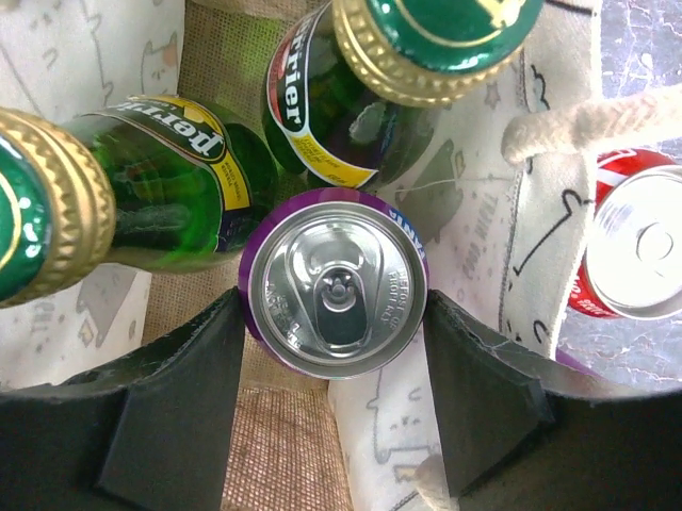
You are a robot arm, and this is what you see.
In the left-right direction, the red can at (634,250) is displaced from the claw by 10.2 cm right.
The approach-axis offset between the TCP and the red can at (634,250) is 0.9 cm.
Measured from the camera, the purple beverage can at (336,281) is 12.9 cm away.
